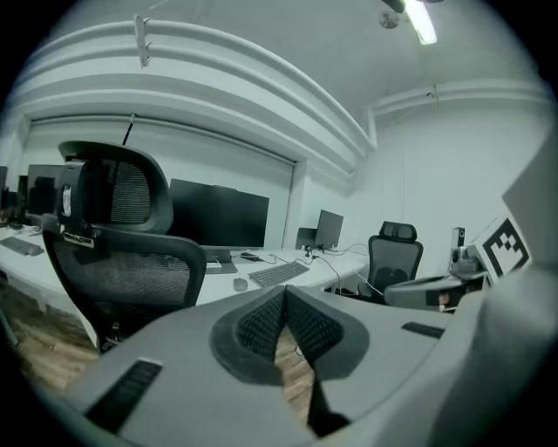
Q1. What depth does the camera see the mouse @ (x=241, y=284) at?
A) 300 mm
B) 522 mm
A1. B

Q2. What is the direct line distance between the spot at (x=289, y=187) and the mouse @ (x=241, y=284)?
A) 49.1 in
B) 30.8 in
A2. A

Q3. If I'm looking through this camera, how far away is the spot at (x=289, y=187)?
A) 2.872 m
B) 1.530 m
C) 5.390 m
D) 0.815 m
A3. B

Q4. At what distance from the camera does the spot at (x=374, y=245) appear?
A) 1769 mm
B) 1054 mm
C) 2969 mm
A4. B

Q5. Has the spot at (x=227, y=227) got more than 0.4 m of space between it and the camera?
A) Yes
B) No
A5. A

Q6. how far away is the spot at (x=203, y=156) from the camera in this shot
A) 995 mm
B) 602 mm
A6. A

